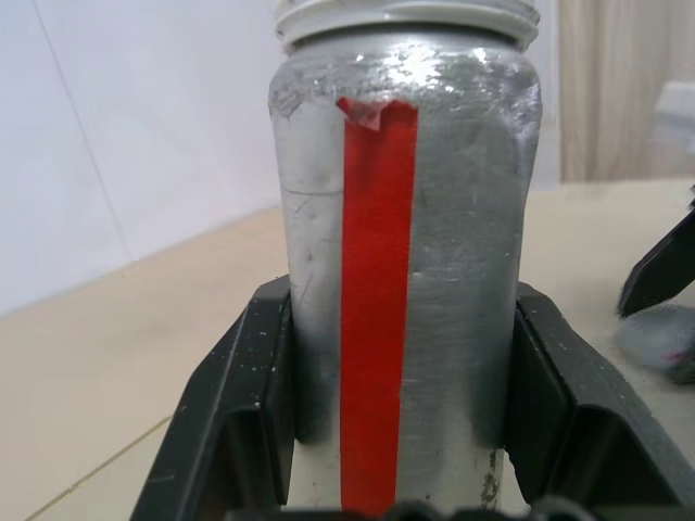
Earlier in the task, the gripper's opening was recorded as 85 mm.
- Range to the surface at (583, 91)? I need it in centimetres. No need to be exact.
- 84 cm
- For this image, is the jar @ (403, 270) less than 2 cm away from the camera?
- No
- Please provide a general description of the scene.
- A silvery-grey container with a white top and a vertical red strip stands between two black gripper fingers. Behind it are a pale beige surface and a white wall-like panel. Part of a dark object and a greyish rounded item are visible at the right edge.
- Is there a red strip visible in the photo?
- Yes, a red strip is visible.
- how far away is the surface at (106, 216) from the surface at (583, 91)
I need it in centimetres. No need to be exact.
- 89 cm
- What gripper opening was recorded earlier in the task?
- The recorded gripper opening was 85 mm.
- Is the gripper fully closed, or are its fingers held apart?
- The gripper's fingers are held apart, with a container between them.
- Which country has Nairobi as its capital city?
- Nairobi is the capital city of Kenya.
